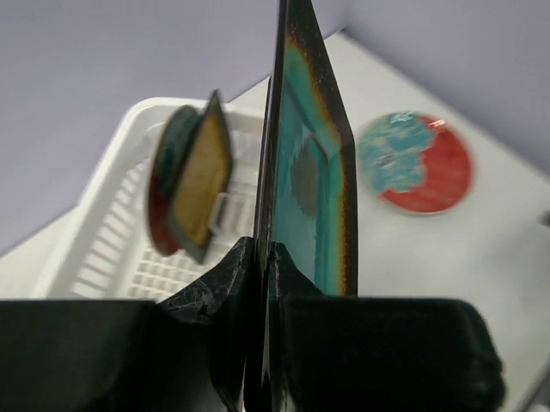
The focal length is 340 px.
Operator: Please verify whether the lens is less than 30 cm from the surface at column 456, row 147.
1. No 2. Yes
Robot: 1. No
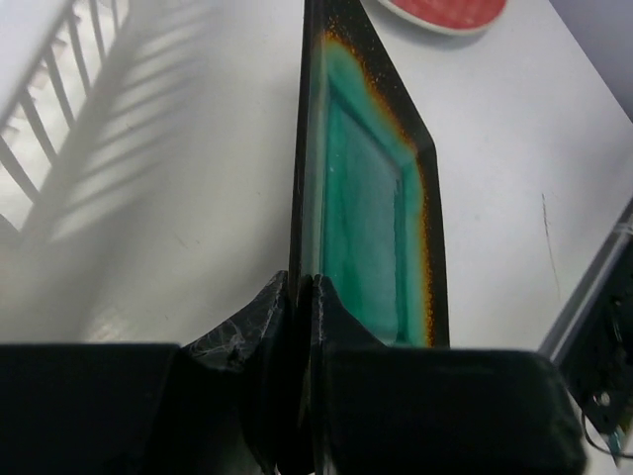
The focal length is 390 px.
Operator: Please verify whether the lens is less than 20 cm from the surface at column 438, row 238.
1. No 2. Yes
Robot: 1. No
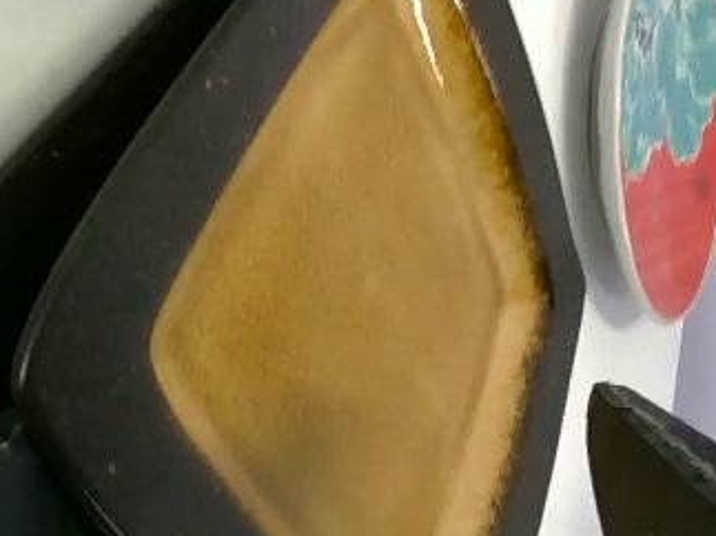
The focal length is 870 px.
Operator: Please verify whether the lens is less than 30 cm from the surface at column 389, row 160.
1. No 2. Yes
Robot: 2. Yes
